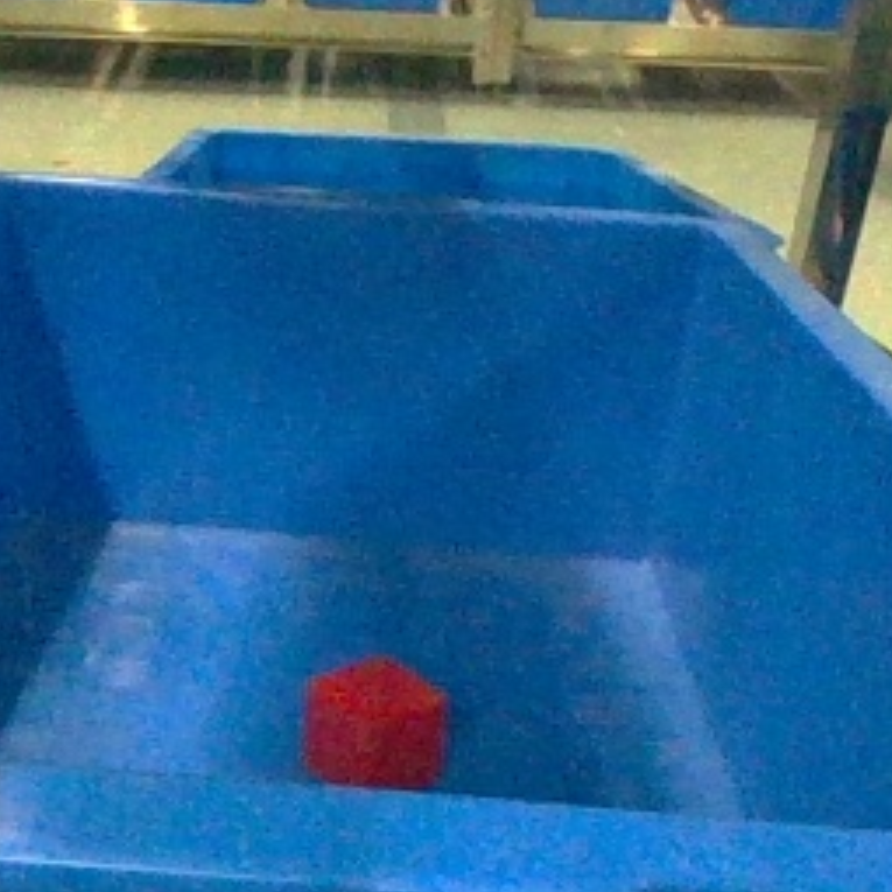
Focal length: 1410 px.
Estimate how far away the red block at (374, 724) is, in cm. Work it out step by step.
True size ≈ 4.8 cm
Endpoints: (306, 724), (446, 724)
Size in pixels = 446 - 306 = 140 px
Distance from the camera = focal length * true size / size in pixels = 1410 * 4.8 / 140 = 48.3 cm
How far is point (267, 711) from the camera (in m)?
0.545
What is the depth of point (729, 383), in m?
0.566
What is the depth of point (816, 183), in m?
1.034
